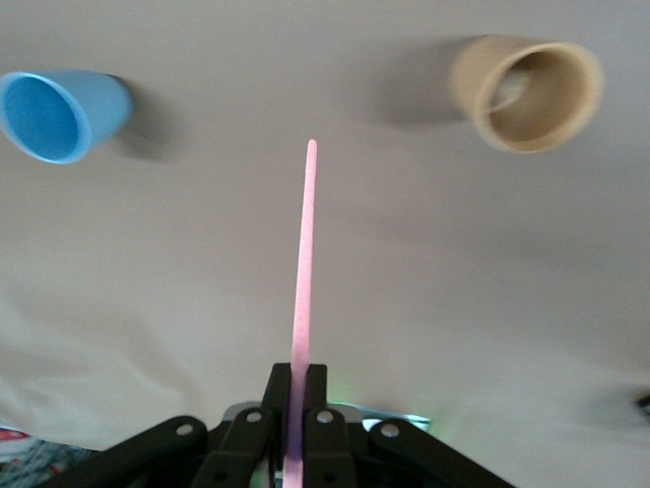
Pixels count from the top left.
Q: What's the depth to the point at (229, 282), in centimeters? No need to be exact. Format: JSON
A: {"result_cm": 56}
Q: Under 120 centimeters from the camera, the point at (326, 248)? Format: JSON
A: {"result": true}
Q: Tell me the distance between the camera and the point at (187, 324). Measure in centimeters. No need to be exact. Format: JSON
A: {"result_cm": 60}
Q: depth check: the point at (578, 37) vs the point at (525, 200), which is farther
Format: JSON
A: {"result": "point at (525, 200)"}
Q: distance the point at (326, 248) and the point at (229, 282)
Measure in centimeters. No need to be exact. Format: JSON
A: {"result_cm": 15}
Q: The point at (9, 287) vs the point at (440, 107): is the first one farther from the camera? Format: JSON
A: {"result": true}
